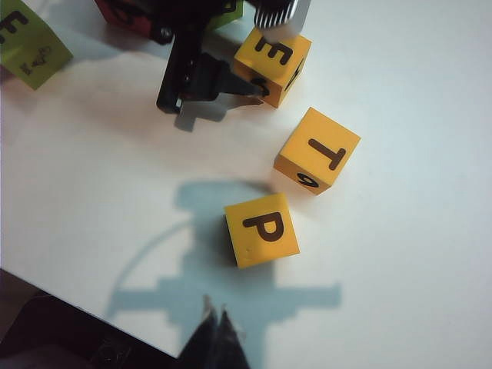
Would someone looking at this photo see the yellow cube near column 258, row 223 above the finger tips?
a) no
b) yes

b)

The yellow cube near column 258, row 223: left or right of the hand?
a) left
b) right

b)

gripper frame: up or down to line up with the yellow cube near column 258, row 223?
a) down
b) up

a)

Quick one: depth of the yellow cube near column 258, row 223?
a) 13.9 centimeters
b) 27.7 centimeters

b)

